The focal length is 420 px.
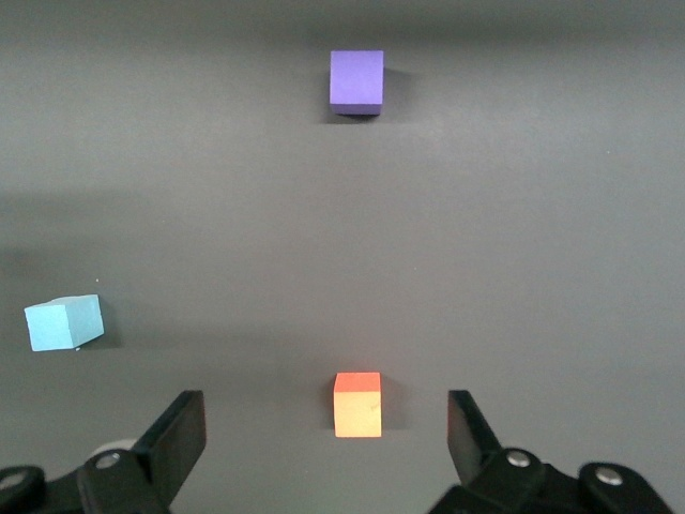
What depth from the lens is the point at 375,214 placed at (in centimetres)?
55.6

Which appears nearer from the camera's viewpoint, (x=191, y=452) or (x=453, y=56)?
(x=191, y=452)

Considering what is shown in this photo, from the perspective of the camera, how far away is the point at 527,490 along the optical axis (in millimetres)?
93

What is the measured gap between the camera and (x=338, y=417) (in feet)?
1.759

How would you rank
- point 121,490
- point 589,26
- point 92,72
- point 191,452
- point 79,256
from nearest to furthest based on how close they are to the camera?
point 121,490, point 191,452, point 589,26, point 92,72, point 79,256

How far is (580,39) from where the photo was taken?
512 mm

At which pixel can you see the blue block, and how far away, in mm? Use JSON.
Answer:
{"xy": [64, 322], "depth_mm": 537}

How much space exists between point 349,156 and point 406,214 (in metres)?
0.107

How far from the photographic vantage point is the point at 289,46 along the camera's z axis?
533mm

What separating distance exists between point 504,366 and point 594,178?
0.910ft

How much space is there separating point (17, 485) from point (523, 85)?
591 millimetres

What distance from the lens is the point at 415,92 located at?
0.532m

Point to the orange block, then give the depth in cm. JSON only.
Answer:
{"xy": [359, 403], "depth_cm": 53.4}

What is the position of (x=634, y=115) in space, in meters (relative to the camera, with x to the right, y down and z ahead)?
(0.366, -0.182, 0.520)

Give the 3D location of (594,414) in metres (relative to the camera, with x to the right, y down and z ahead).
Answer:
(0.350, 0.220, 0.576)

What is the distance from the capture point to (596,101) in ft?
1.707

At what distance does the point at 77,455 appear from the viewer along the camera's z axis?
2.074 ft

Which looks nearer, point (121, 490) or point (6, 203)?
point (121, 490)

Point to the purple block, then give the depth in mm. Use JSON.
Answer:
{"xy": [355, 81], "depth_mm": 483}

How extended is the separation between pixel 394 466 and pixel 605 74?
1.970 ft
